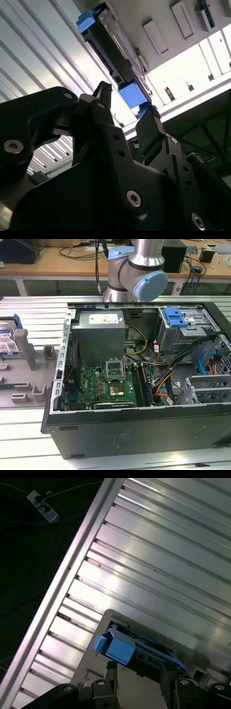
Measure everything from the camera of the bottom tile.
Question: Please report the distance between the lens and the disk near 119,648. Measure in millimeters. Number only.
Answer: 203

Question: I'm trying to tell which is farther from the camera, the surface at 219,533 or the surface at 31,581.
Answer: surface at 31,581

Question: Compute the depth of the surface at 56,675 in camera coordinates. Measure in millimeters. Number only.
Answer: 368

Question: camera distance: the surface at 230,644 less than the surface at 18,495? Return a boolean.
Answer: true

